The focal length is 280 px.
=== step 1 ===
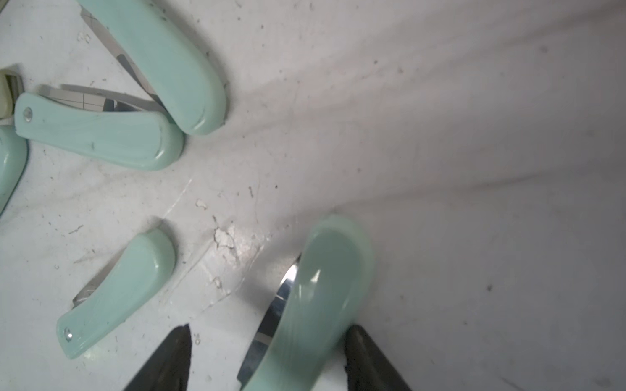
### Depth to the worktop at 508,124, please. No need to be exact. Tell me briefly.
About 77 mm from the camera.

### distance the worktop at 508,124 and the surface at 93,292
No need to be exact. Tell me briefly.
I'd say 171 mm.

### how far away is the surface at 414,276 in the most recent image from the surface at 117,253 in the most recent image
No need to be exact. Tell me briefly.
125 mm or so.

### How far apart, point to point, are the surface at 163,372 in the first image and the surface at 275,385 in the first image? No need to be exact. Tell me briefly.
approx 45 mm

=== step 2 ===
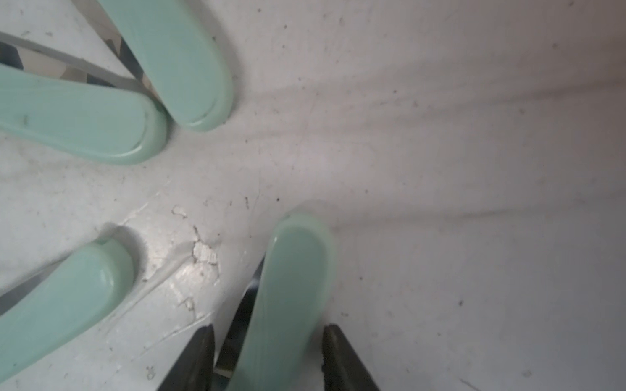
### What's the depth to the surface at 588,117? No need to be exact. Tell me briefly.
About 93 mm from the camera.

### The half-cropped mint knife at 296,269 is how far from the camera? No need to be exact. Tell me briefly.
About 90 mm from the camera.

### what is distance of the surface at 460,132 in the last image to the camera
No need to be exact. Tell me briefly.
Close to 91 mm.

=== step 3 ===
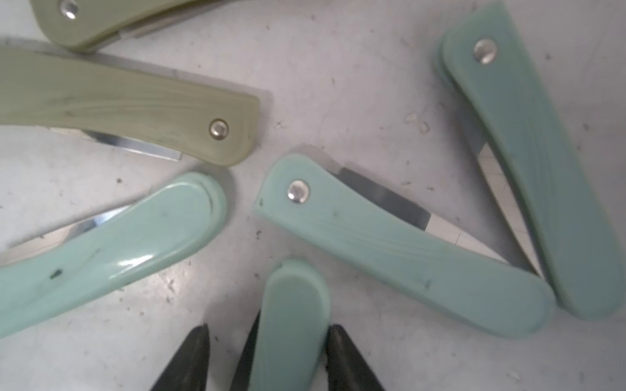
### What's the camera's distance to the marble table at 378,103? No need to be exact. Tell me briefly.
It's about 93 mm away.

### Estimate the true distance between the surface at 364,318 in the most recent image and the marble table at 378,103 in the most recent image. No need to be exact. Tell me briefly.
They're about 66 mm apart.

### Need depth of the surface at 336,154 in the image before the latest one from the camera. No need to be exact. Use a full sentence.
The surface at 336,154 in the image before the latest one sits about 88 mm away.

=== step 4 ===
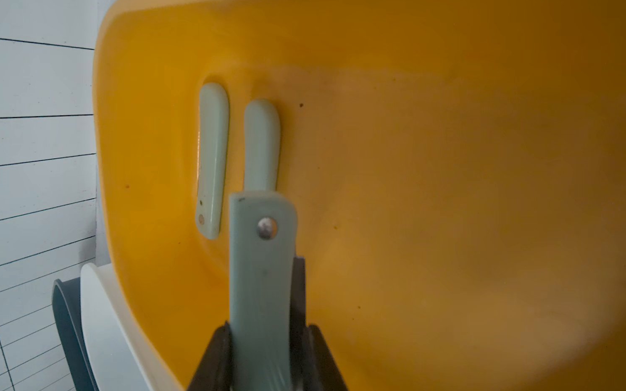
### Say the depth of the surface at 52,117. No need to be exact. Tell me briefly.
I'd estimate 285 mm.

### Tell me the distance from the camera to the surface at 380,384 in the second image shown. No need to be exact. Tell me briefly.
Close to 101 mm.

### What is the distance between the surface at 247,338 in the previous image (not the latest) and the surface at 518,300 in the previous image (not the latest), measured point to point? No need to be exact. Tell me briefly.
That's roughly 87 mm.

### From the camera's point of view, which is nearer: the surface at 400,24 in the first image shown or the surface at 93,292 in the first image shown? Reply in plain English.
Going with the surface at 400,24 in the first image shown.

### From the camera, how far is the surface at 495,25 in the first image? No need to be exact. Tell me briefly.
73 mm from the camera.

